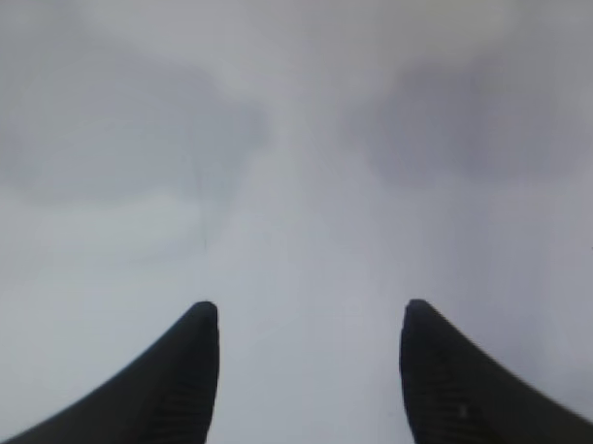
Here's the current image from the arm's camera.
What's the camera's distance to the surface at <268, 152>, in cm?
From where the picture was taken, the surface at <268, 152> is about 23.5 cm away.
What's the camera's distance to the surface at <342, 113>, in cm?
From where the picture was taken, the surface at <342, 113> is about 23.5 cm away.
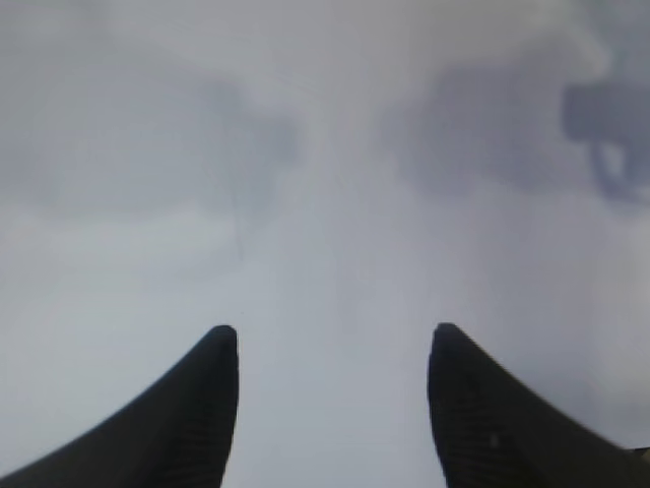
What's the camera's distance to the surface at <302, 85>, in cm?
From where the picture was taken, the surface at <302, 85> is about 23.9 cm away.
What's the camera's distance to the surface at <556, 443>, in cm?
From where the picture was taken, the surface at <556, 443> is about 7.2 cm away.
